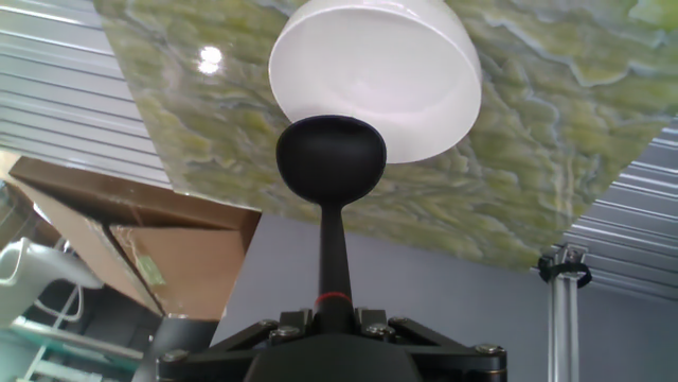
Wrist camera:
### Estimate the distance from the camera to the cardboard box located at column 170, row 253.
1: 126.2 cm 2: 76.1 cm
1

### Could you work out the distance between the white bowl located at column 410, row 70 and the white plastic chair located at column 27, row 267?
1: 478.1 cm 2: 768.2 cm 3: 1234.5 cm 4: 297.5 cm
4

